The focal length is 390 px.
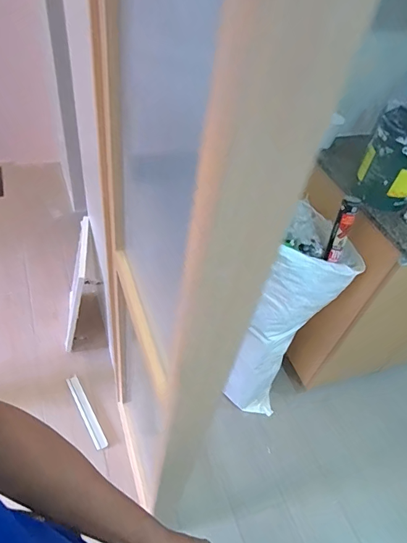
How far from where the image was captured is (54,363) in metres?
1.577

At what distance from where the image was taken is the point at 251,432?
1.560 m

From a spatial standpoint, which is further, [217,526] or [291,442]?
[291,442]

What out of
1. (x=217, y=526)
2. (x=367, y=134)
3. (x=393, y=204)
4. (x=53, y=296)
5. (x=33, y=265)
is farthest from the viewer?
(x=33, y=265)

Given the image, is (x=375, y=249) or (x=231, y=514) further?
(x=375, y=249)

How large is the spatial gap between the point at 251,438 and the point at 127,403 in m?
0.539

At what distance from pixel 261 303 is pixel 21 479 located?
0.915 meters

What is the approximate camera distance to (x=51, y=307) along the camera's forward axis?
5.681ft

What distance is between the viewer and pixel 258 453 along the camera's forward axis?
4.922 ft

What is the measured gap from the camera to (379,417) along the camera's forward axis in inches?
58.82

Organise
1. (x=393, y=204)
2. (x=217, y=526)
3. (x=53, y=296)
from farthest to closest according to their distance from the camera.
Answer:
(x=53, y=296), (x=217, y=526), (x=393, y=204)

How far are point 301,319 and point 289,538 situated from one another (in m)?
0.805

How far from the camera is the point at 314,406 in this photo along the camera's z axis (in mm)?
1577

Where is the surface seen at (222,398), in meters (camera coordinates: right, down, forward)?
(0.076, 0.537, 1.570)

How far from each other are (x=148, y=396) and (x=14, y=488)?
3.635 ft

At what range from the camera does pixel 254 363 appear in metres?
1.368

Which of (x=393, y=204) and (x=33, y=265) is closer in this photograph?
(x=393, y=204)

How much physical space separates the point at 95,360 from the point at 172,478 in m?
0.590

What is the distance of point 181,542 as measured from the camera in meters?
0.453

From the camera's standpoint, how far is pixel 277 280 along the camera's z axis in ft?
3.820

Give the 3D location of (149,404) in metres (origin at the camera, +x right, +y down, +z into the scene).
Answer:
(-0.212, 0.523, 1.437)

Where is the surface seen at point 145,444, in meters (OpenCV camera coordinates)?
(-0.225, 0.672, 1.411)

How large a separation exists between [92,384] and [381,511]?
122.3cm
